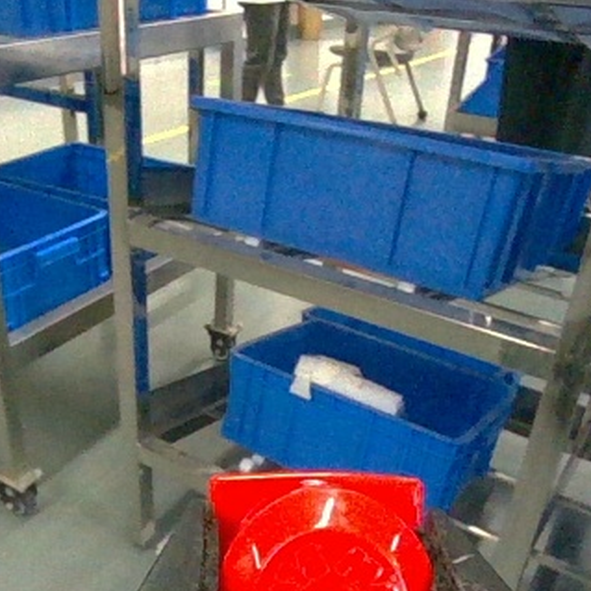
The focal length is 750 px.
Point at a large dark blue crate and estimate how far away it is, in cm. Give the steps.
Location: (458, 213)
Edges: (375, 268), (398, 128)
Span in pixels = sqrt((398 - 375)**2 + (268 - 128)**2) = 142 px
Actual span ~ 17.6 cm
Depth = focal length * actual span / span in pixels = 750 * 17.6 / 142 = 93.0 cm
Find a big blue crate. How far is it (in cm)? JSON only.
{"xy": [50, 238], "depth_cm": 142.5}
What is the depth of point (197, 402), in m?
1.487
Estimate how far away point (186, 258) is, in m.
1.077
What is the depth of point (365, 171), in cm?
94.1
